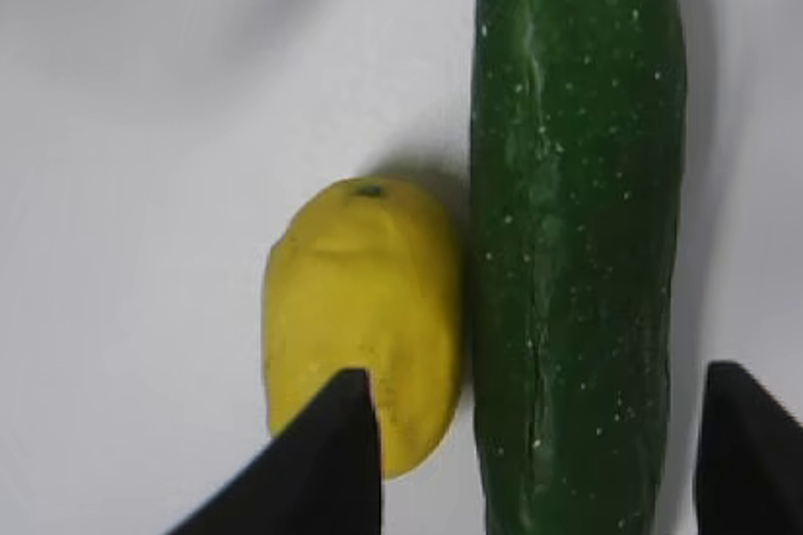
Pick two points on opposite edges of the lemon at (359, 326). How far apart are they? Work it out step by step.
Real span ≈ 4.0 cm
Opposite edges: (263, 326), (461, 326)
Span in the image = 461 − 263 = 198 px
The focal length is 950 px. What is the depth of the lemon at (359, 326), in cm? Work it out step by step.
Distance from the camera = focal length × real span ÷ span in the image = 950 × 4.0 ÷ 198 = 19.2 cm
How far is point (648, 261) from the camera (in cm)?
18.4
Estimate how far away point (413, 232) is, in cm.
19.0
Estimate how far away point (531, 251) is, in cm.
17.8
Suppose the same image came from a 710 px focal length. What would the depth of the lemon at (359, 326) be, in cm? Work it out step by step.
Distance from the camera = focal length × real span ÷ span in the image = 710 × 4.0 ÷ 198 = 14.3 cm
